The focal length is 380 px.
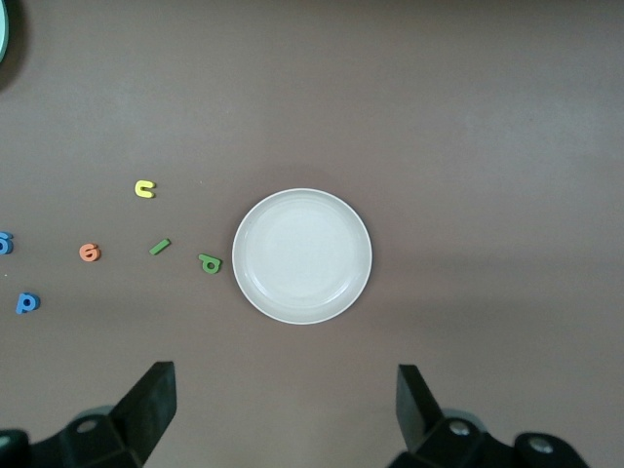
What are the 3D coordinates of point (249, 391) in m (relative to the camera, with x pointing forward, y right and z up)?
(0.595, -0.103, -0.247)

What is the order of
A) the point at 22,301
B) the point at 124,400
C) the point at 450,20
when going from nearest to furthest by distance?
the point at 124,400 → the point at 450,20 → the point at 22,301

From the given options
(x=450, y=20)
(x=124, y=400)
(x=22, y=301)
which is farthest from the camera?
(x=22, y=301)

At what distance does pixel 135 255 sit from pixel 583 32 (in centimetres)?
71.2

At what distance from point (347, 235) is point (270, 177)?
139 millimetres

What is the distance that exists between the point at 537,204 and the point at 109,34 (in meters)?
0.653

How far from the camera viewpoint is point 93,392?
592 mm

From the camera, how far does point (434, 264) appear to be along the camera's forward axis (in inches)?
22.29

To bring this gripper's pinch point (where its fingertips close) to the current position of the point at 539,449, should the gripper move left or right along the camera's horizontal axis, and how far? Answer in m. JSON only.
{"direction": "right", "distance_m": 0.067}

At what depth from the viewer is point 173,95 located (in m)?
0.523

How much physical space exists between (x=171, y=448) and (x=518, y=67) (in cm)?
78.5

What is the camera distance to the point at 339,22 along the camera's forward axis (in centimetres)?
51.1

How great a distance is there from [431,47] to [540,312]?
1.408ft

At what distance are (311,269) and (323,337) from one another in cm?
11.1

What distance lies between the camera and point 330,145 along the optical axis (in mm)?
537

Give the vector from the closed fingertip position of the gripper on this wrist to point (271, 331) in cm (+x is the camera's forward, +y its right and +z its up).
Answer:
(41.6, -5.5, -8.7)

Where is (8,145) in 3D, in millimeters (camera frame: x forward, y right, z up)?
(531, -435, 128)

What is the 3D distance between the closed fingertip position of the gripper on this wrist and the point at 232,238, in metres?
0.412

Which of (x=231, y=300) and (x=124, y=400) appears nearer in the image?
(x=124, y=400)

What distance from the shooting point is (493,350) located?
59.0cm

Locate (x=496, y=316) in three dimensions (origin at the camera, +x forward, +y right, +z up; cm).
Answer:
(58.1, 28.2, -12.5)

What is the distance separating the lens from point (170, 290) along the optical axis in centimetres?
56.8

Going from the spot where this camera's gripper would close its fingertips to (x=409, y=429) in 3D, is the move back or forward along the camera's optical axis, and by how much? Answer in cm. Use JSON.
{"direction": "back", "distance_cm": 3.4}

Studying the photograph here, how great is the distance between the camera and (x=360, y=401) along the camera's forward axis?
23.60 inches

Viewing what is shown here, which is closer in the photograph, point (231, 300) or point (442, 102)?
point (442, 102)

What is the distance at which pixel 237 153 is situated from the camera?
1.763 ft
